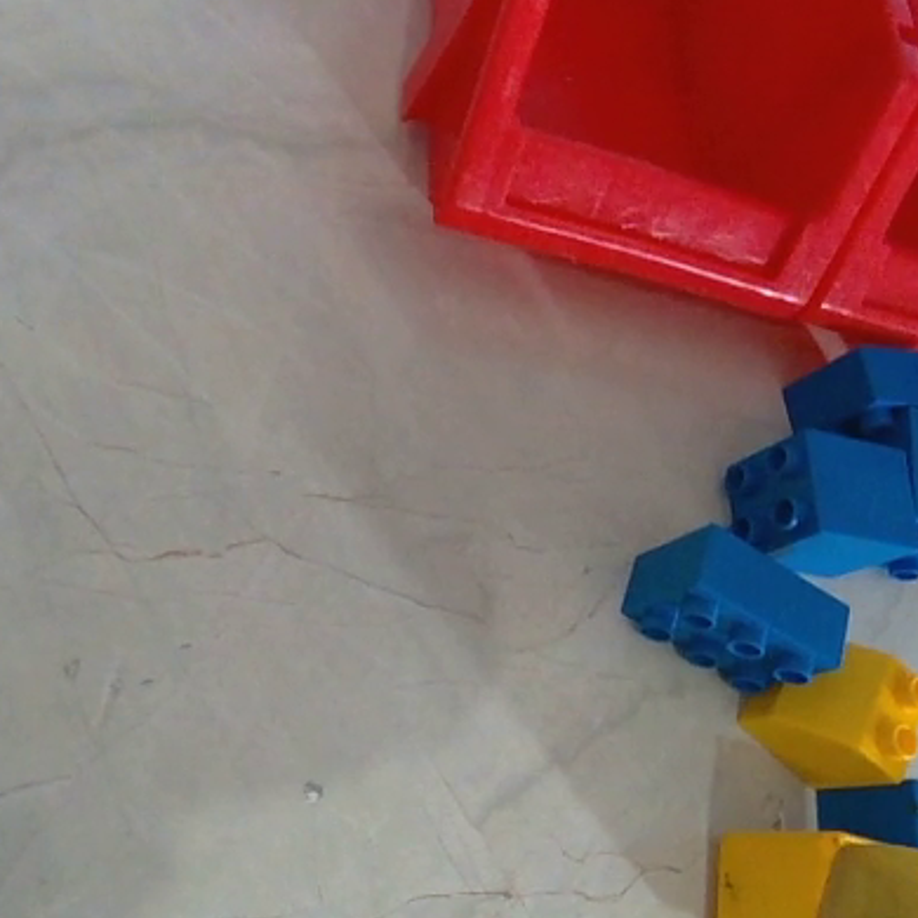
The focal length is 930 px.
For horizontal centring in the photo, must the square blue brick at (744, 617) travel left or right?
Left

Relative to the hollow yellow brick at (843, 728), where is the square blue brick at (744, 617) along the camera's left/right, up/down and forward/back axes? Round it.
Left by 0.03 metres, up by 0.03 metres, back by 0.01 metres

